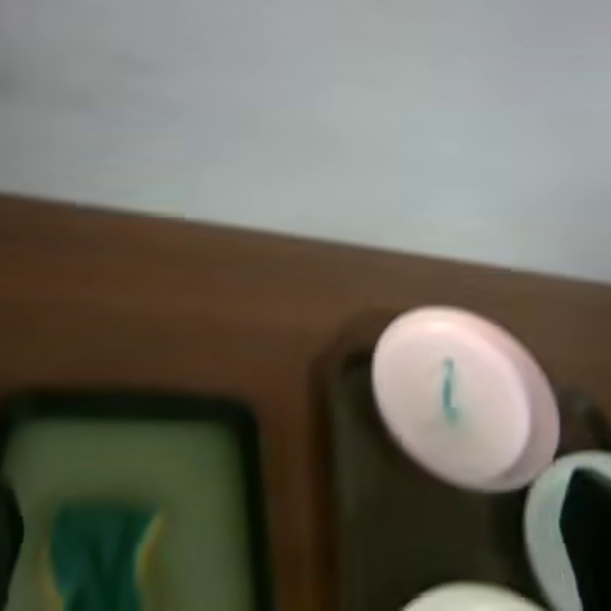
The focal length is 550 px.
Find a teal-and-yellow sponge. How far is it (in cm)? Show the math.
Pixel: (99, 543)
Endpoints: (50, 555), (141, 555)
Size in the image = 141 − 50 = 91 px
Actual size ≈ 5.7 cm
Distance from the camera = focal length × actual size / size in the image = 550 × 5.7 / 91 = 34.5 cm
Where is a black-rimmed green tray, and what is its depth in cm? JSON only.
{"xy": [126, 416], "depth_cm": 43.6}
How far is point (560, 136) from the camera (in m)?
0.601
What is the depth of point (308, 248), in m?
0.666
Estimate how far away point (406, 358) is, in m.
0.540
